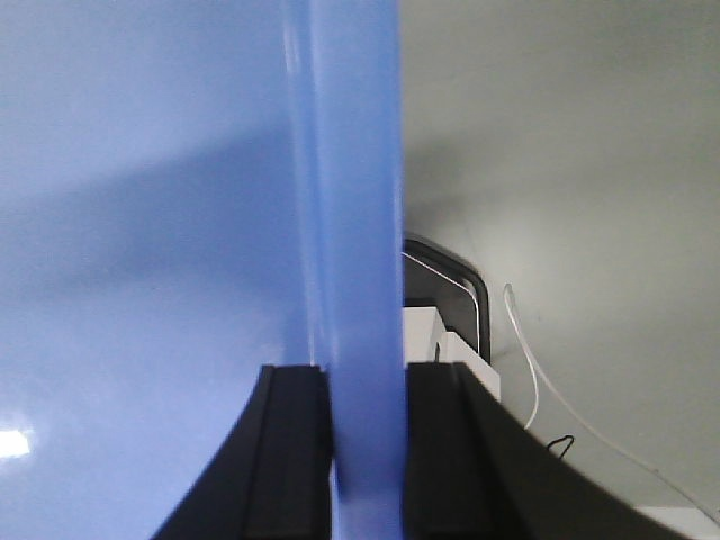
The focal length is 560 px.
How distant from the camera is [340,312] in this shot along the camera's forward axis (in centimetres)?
10.2

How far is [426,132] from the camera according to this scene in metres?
1.144

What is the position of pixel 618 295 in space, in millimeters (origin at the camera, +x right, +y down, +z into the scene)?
(447, 76, 968)

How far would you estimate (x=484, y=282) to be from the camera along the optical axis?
1.103 meters

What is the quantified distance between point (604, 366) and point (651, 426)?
21.5cm

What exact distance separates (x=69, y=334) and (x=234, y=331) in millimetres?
47

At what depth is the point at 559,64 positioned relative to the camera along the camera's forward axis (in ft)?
3.110

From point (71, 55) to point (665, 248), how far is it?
1000 millimetres

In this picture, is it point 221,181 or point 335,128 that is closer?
point 335,128

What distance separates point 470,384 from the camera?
0.105 metres

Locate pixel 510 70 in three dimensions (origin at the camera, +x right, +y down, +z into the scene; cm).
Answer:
(26.3, -31.7, 97.5)

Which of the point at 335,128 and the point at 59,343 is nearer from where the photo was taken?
the point at 335,128

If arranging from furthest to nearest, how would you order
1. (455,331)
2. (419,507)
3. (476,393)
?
(455,331) → (476,393) → (419,507)

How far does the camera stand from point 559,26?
1.035 meters

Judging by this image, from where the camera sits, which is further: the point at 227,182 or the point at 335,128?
the point at 227,182

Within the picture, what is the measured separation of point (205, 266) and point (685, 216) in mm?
1020

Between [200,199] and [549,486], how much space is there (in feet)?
0.333

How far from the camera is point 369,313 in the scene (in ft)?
0.335

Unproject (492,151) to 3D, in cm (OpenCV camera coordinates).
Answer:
(22.9, -17.3, 96.0)

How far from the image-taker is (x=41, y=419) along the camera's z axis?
0.557 ft

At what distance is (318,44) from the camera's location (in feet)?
0.310

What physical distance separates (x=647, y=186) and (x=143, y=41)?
943mm

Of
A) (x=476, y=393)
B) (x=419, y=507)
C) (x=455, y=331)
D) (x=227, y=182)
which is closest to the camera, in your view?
(x=419, y=507)
